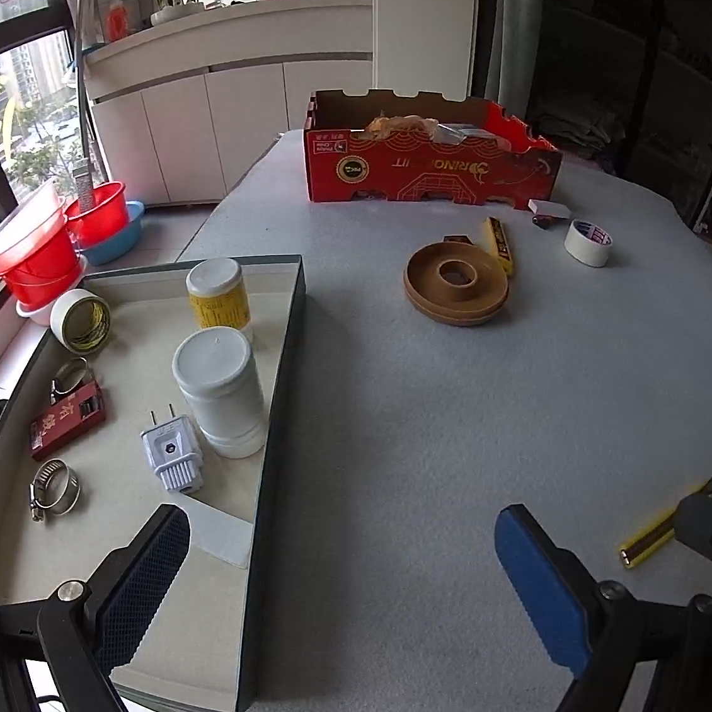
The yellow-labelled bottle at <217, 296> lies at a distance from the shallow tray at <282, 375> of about 0.06 metres.
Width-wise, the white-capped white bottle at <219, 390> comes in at 0.04 metres.
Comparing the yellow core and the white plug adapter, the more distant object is the yellow core.
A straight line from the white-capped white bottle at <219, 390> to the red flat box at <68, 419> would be 0.15 metres long.
